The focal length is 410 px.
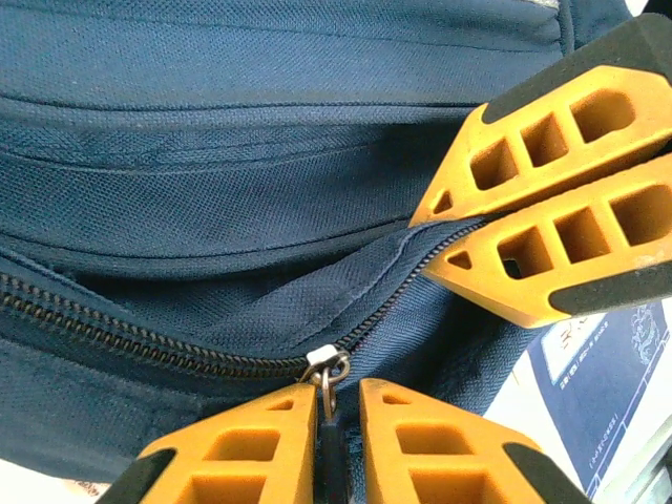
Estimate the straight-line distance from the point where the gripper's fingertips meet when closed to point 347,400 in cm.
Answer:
0.5

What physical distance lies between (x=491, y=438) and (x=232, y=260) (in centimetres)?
7.1

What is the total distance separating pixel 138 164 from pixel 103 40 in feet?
0.093

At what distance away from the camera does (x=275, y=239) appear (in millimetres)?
113

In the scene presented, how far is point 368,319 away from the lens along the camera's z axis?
0.298ft

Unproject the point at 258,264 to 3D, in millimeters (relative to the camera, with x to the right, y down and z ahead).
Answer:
(-20, 4, 110)

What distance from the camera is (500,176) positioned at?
10.5 cm

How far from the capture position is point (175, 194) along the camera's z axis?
3.86 inches

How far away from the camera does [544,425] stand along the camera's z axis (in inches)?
9.88

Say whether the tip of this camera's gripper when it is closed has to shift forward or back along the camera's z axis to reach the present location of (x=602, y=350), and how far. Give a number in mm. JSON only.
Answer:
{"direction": "forward", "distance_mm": 198}

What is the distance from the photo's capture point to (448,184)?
10.3 centimetres

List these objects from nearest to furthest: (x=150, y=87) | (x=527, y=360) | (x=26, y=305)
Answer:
(x=26, y=305) < (x=150, y=87) < (x=527, y=360)

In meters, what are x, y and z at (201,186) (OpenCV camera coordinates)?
(-0.032, -0.016, 0.101)

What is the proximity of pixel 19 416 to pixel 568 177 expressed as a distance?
0.121 m

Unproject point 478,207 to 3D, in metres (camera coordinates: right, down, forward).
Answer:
(0.034, -0.010, 0.096)

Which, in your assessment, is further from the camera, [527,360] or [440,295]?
[527,360]

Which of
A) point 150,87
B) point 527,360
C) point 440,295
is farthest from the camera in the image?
point 527,360

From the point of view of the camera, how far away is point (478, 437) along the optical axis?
0.065m

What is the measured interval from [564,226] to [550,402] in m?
0.205

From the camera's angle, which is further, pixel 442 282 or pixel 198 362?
pixel 442 282

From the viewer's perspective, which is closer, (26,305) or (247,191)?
(26,305)

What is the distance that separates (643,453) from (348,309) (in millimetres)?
352

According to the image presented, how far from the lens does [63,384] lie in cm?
7.6

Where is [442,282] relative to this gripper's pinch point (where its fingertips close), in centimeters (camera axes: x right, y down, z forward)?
(2.7, -2.6, 1.0)

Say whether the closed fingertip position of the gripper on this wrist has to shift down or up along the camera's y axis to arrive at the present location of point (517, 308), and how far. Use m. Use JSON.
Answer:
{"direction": "up", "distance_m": 0.021}

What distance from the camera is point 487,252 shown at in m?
0.094

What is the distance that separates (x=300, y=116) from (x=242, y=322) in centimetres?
5.4
